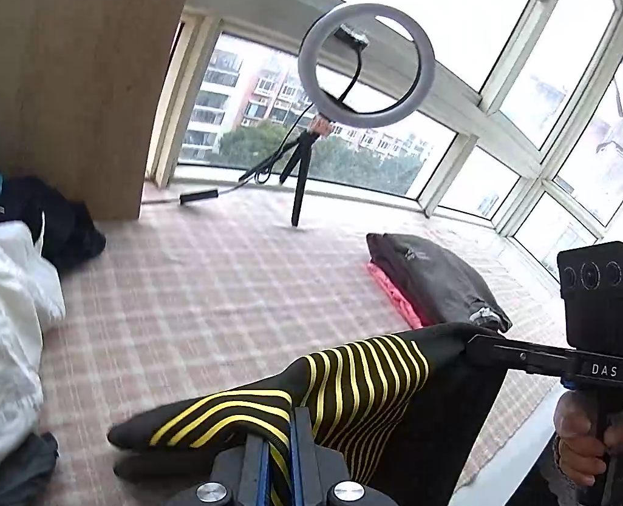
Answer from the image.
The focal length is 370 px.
What's the depth of the tripod near [302, 155] in this frame? (in mm) Return JSON. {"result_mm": 692}
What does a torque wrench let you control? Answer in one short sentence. It lets you control how tightly a bolt or nut is turned.
From the camera, how far is the wooden board near [8, 73]? (in mm) Return JSON. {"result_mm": 311}
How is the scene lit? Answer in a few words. Bright daylight from the windows
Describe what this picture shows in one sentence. Grippers hold a black garment with yellow stripes over a checked surface, with other clothes nearby and a ring light standing by large windows.
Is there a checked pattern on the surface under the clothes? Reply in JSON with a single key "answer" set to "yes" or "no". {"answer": "yes"}
